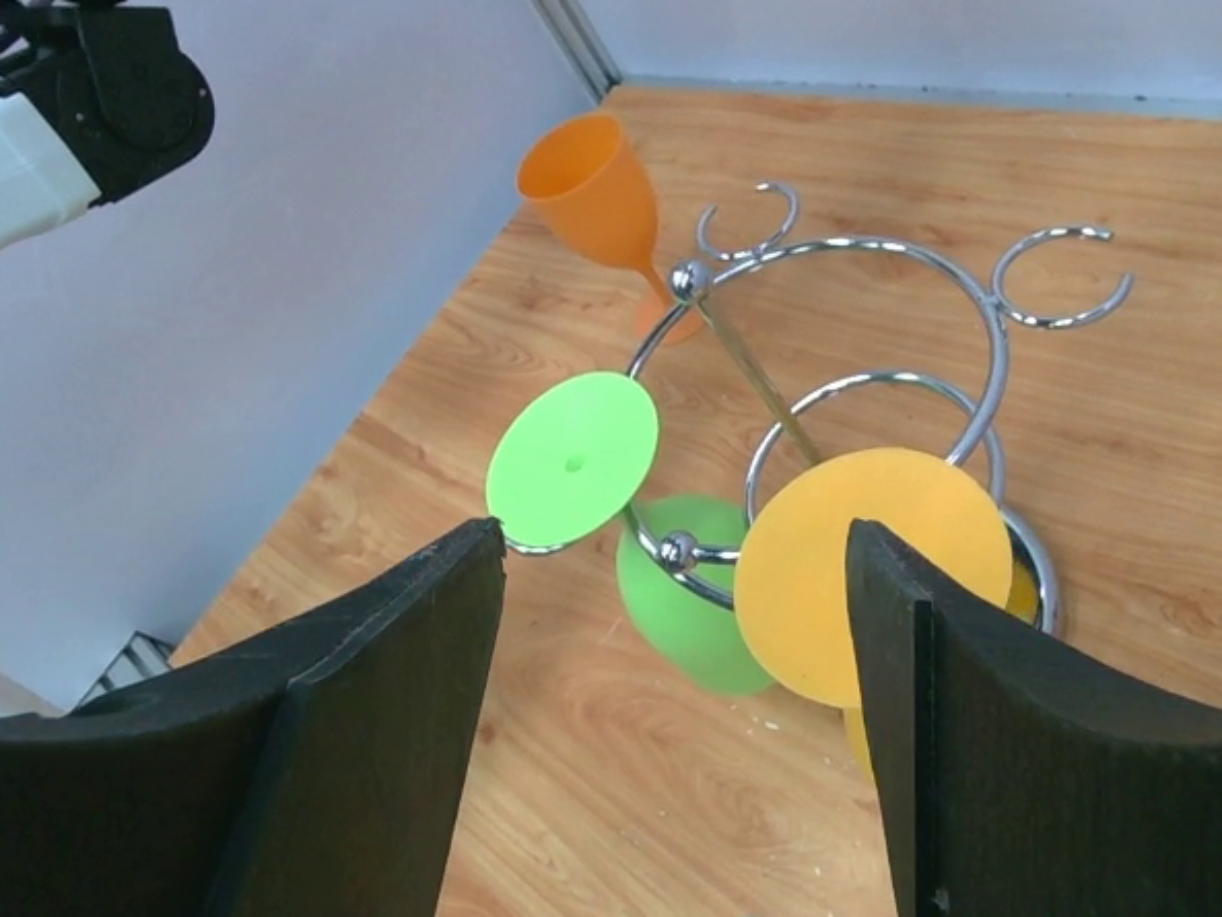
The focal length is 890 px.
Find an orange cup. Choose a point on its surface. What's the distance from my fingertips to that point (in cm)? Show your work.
Where the fingertips would meet: pixel (671, 544), depth ≈ 14.9 cm
Orange cup: pixel (590, 190), depth ≈ 57.5 cm
Forward = object depth - fingertip depth = 57.5 - 14.9 = 42.6 cm
Right of the fingertips ≈ -7.0 cm
Down from the fingertips ≈ -17.3 cm
Distance = sqrt(forward^2 + right^2 + down^2) = sqrt(42.6^2 + (-7.0)^2 + (-17.3)^2) = 46.5 cm
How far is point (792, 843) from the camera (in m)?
0.459
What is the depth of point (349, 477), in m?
0.779
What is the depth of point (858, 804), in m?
0.455
